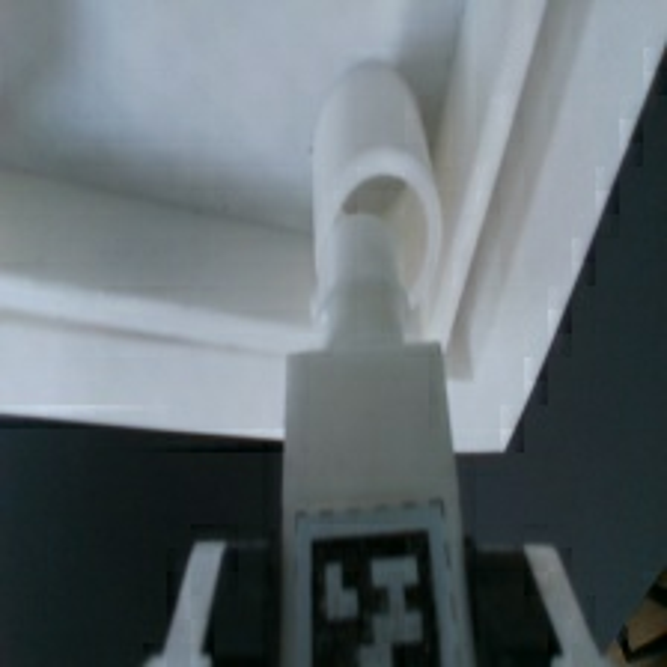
Point <230, 162> — depth? In centimeters, please.
13.4 centimetres
Assess if point <46, 418> is at a larger distance from the camera than point <7, 90>. (Y/N)
Y
Say the depth of point <236, 278>. In centimeters, please.
13.1 centimetres
what is distance of point <433, 281> to the camera
In centimeters, please.
13.5 centimetres
Point <78, 272> is how far from the camera? In centimeters, please.
11.9 centimetres
Tell me the distance from the camera to point <504, 126>. In centimeters, please.
10.9 centimetres
Tell me how far it is between point <7, 90> and point <236, 278>. In centimeters, please.
6.4 centimetres
